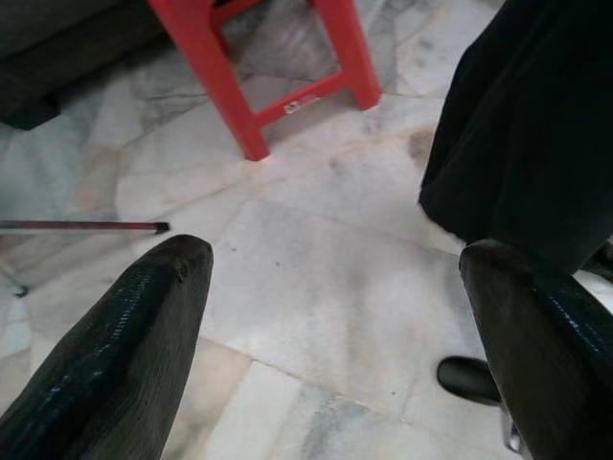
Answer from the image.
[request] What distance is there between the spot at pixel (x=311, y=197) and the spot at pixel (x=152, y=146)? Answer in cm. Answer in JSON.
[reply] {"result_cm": 43.2}
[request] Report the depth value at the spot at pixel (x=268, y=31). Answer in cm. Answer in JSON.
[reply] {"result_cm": 95.7}
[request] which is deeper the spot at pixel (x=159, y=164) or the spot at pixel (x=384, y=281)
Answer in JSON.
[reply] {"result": "spot at pixel (x=159, y=164)"}
